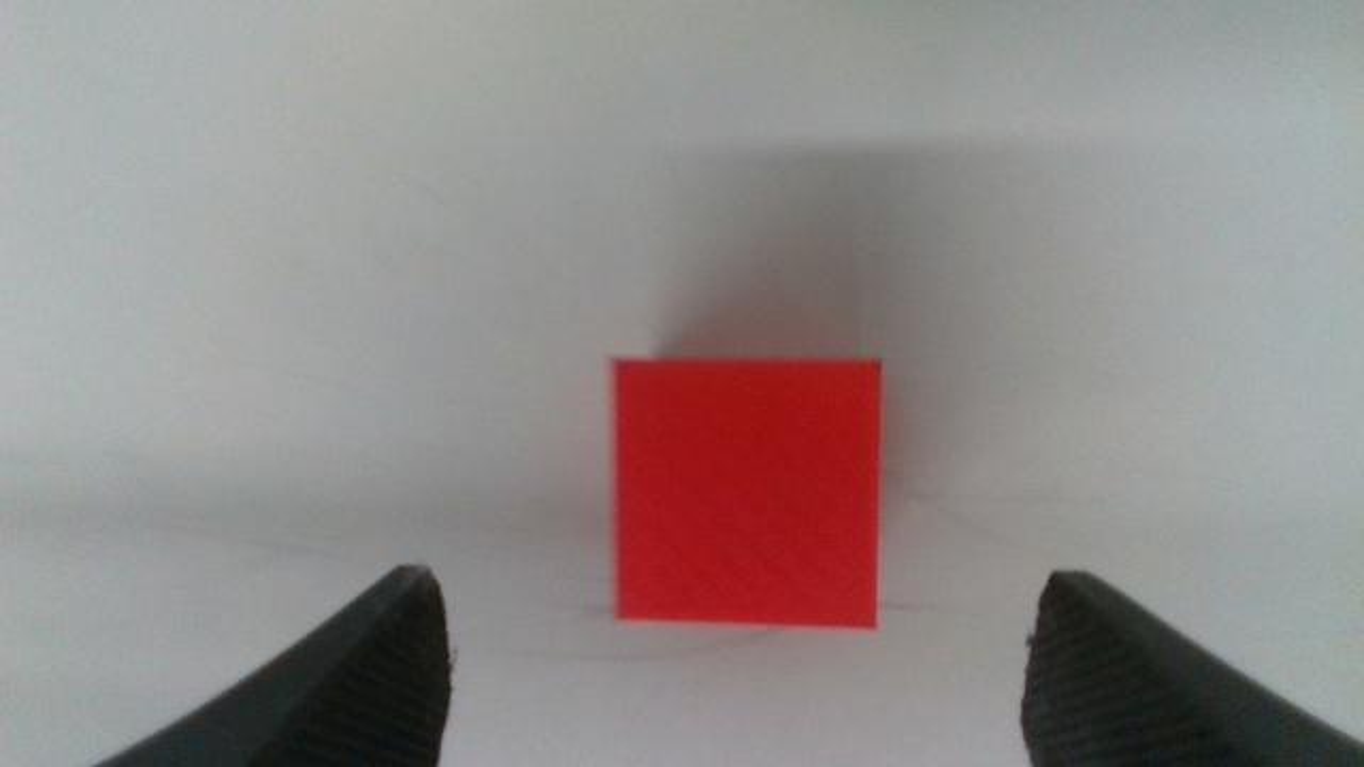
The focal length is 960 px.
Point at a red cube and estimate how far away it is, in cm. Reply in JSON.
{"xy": [747, 433], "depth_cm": 17.1}
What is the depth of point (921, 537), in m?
0.234
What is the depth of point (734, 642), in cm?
24.0
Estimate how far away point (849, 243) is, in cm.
23.4
